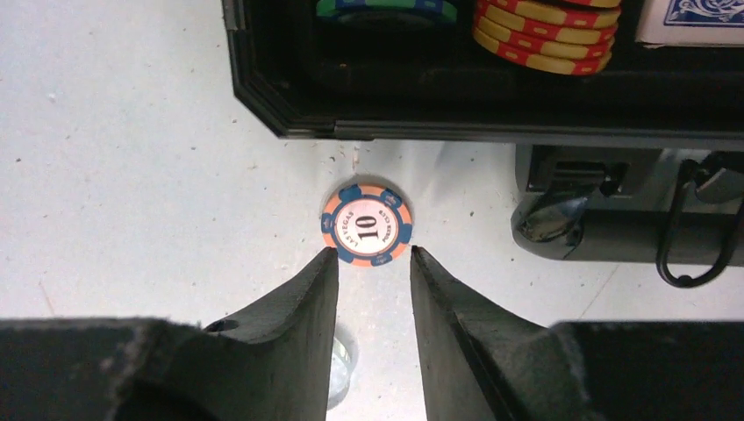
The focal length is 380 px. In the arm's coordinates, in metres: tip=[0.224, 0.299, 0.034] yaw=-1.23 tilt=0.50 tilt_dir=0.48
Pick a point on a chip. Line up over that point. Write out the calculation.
Chip: pixel (365, 219)
Going straight down, the gripper lands at: (377, 232)
Offset right in the picture ≈ -0.005 m
Offset up in the picture ≈ 0.006 m
Picture right, in the arm's axes = (cos(yaw), sin(yaw)) = (cos(-1.23), sin(-1.23)) = (0.334, -0.942)
Picture up, in the arm's axes = (-sin(yaw), cos(yaw)) = (0.942, 0.334)
Move = offset right × picture right + offset up × picture up = -0.005 × (0.334, -0.942) + 0.006 × (0.942, 0.334) = (0.004, 0.007) m
Goal = tip + move = (0.224, 0.299) + (0.004, 0.007) = (0.228, 0.306) m
Length of the move = √(0.004² + 0.007²) = 0.008 m
Lined up already (within 0.02 m)? 0.008 < 0.02, so yes
